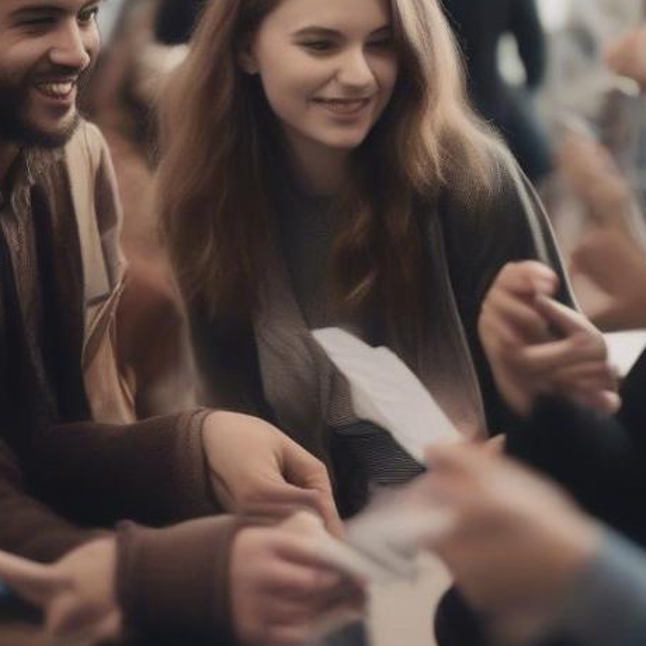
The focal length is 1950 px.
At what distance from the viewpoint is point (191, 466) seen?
6.78ft

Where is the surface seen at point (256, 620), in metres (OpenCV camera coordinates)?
(-0.06, 0.25, 1.63)

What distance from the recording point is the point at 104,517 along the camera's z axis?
213cm

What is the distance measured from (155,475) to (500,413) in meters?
0.51

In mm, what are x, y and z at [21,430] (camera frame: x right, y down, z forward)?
(-337, 121, 2174)

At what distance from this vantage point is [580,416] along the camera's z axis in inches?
77.2

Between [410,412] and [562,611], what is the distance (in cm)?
61

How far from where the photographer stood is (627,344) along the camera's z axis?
2.84 m

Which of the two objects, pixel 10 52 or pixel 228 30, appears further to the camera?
pixel 228 30

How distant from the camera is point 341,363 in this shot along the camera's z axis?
5.73ft

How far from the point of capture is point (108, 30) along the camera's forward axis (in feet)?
18.7

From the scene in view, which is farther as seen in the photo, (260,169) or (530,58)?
(530,58)

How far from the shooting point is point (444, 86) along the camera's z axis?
249cm

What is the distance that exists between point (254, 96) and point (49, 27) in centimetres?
55

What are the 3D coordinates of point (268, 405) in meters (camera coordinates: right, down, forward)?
(-0.07, 0.11, 2.51)

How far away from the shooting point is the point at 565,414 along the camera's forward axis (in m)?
1.94

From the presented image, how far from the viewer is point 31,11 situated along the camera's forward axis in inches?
84.5

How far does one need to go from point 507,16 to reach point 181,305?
2.71 m

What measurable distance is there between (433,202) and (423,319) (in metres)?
0.15

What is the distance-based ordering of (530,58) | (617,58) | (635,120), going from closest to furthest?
(617,58), (635,120), (530,58)

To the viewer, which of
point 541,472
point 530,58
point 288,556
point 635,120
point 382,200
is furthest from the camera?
point 530,58

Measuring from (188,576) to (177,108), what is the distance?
1145mm

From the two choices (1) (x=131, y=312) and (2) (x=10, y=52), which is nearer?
(2) (x=10, y=52)
